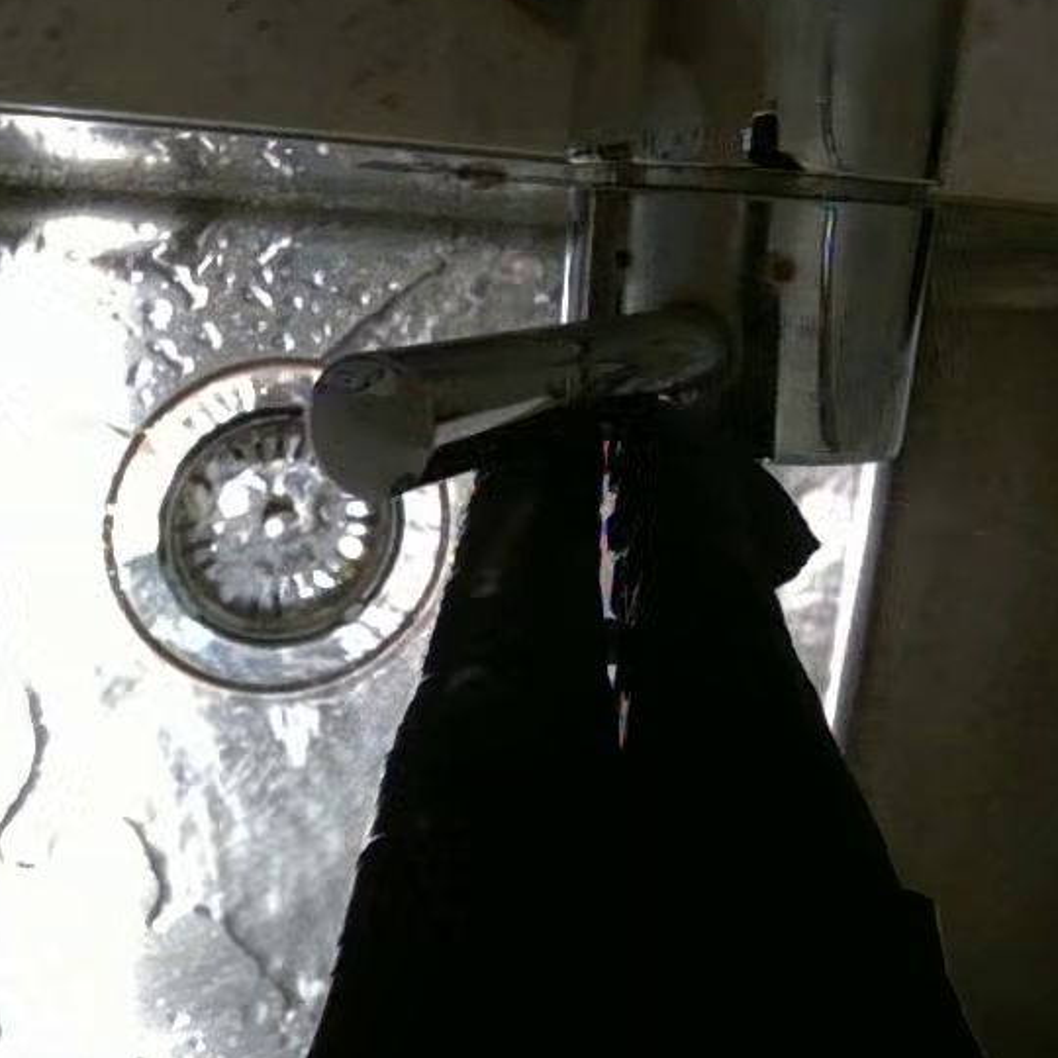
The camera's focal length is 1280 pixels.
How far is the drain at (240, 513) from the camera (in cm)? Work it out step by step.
True size ~ 11.3 cm
Opposite edges: (147, 425), (383, 649)
Size in pixels = sqrt((383 - 147)**2 + (649 - 425)**2) = 325 px
Depth = focal length * true size / size in pixels = 1280 * 11.3 / 325 = 44.5 cm
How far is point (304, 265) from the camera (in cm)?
40.0
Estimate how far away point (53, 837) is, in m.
0.44
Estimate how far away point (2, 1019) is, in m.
0.45
